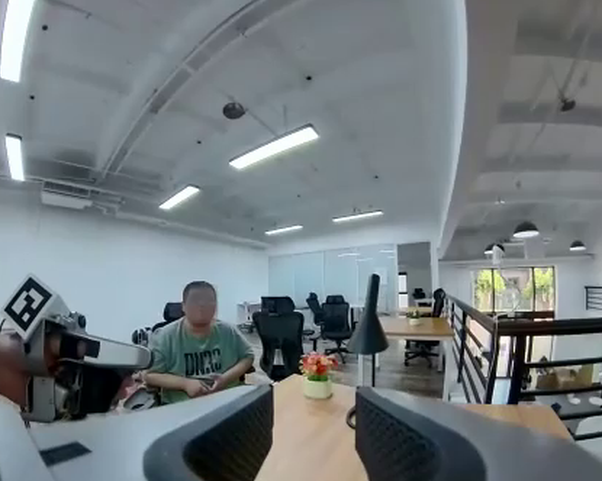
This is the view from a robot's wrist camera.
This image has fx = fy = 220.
The point at x=189, y=236 appears at a camera distance of 5.43m.
The point at x=488, y=206 lies at a distance from the point at x=428, y=170 of about 1.97m.
Looking at the point at x=211, y=416 and the point at x=488, y=206, what sits nearer the lens is the point at x=211, y=416.
